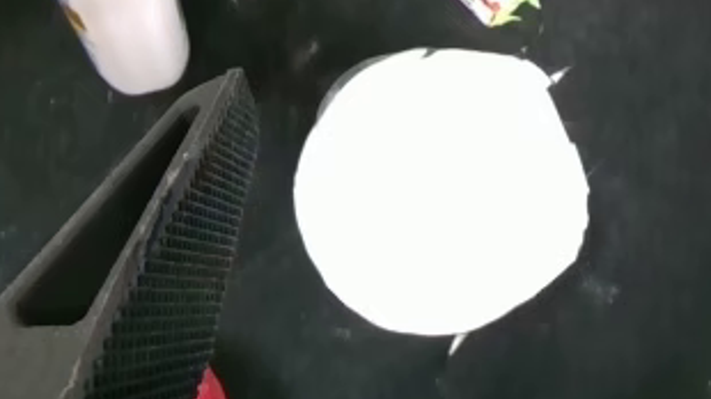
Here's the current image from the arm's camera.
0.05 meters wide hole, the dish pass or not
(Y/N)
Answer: N
